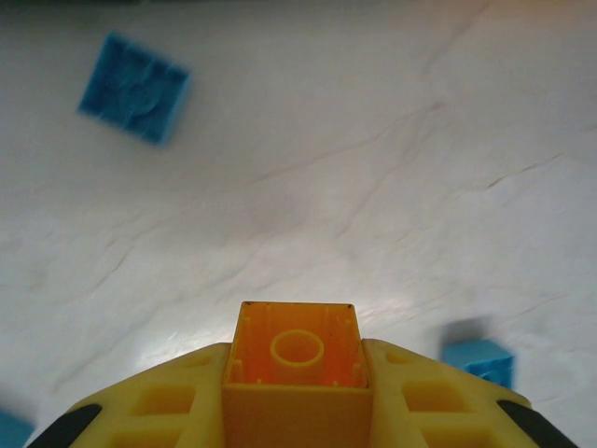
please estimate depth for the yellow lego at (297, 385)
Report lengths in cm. 7.3 centimeters
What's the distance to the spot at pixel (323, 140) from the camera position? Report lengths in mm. 177 millimeters
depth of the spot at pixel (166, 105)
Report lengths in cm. 14.6 centimeters
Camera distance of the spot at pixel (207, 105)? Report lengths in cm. 16.4 centimeters
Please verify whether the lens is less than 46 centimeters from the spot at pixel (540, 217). yep
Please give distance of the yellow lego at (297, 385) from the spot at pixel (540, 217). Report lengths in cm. 19.9 centimeters
